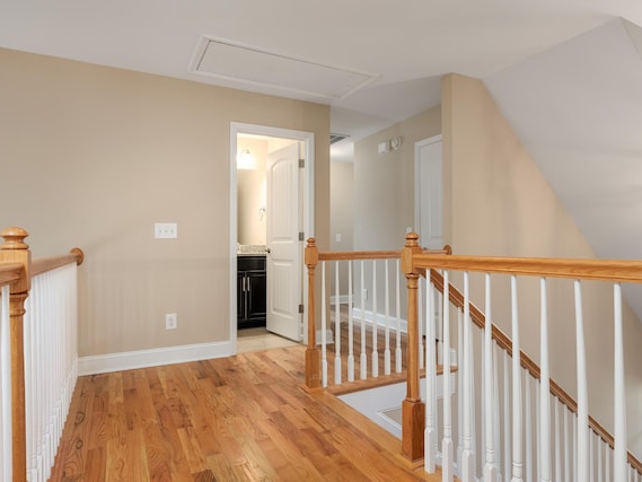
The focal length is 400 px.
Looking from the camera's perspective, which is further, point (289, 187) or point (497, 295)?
point (289, 187)

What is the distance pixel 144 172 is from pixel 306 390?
2137 millimetres

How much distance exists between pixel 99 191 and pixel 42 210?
1.31ft

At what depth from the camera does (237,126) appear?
11.9 feet

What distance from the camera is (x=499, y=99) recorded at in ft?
11.7

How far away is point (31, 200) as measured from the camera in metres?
2.95

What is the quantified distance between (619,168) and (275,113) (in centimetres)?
305

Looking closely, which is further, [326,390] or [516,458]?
[326,390]

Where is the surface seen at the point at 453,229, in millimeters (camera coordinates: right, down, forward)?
(1111, -95, 3332)

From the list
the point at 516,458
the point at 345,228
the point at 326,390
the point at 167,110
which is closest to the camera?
the point at 516,458

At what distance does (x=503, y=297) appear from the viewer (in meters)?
3.50

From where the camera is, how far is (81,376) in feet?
9.94

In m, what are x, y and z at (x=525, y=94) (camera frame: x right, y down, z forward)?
(1.75, -1.25, 3.38)

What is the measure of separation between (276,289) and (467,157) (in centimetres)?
233

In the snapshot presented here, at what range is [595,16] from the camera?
2.43 meters

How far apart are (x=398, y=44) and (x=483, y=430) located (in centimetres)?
256

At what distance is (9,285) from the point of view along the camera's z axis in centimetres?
116

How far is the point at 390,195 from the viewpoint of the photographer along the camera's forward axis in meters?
4.97

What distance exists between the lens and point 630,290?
4245 millimetres

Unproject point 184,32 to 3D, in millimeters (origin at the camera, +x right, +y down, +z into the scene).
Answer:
(-896, -1373, 2659)

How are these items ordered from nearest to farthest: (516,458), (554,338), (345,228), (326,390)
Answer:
(516,458) → (326,390) → (554,338) → (345,228)

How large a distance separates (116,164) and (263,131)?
4.19 feet

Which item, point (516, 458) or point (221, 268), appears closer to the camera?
point (516, 458)
